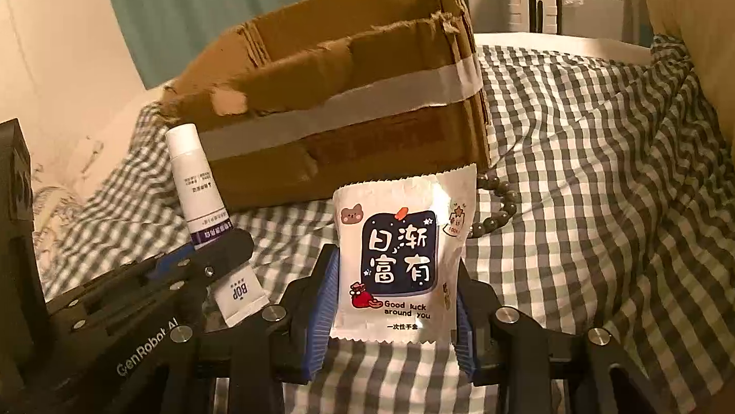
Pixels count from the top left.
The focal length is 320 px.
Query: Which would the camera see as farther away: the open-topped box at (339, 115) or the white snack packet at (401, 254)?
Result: the open-topped box
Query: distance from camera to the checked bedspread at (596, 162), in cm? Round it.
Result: approx. 24 cm
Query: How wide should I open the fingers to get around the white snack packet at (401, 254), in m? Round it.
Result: approx. 0.04 m
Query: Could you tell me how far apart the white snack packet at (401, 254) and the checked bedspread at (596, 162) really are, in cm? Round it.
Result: approx. 23 cm
